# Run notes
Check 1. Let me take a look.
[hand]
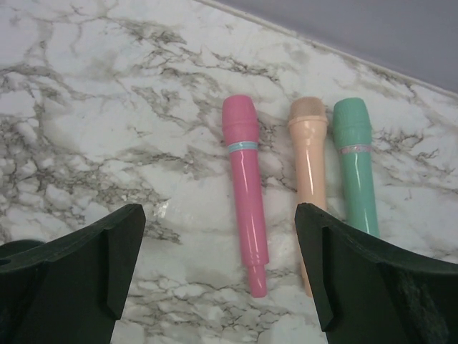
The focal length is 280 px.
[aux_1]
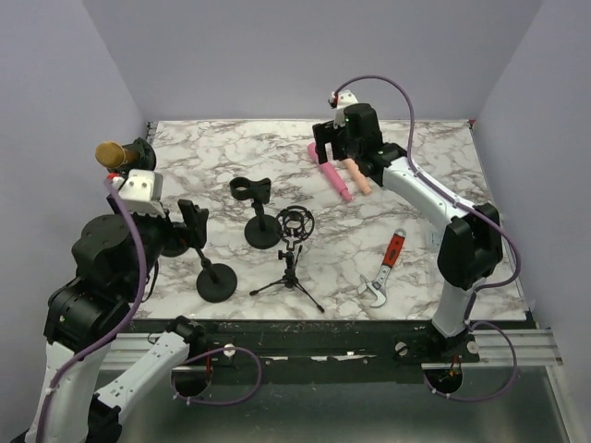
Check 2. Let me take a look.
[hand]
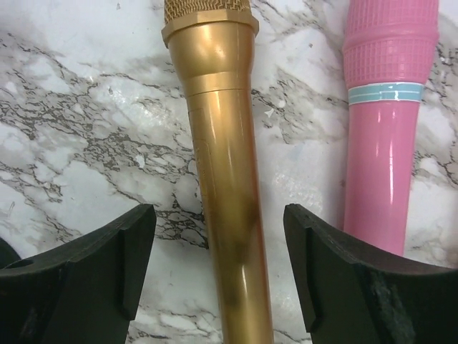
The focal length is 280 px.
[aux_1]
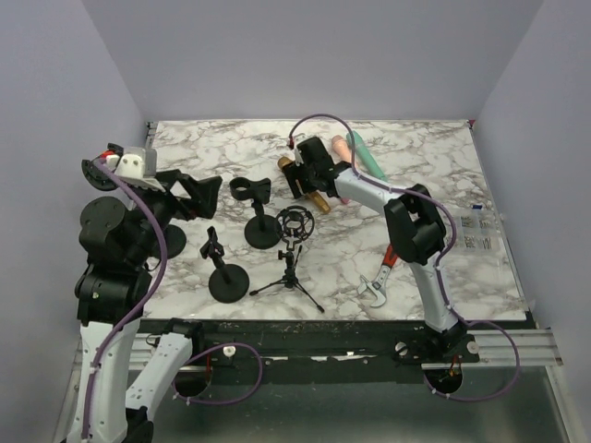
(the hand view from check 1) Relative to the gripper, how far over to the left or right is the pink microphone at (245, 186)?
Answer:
Right 0.9 in
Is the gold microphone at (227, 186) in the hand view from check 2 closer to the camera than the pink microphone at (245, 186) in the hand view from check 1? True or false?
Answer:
True
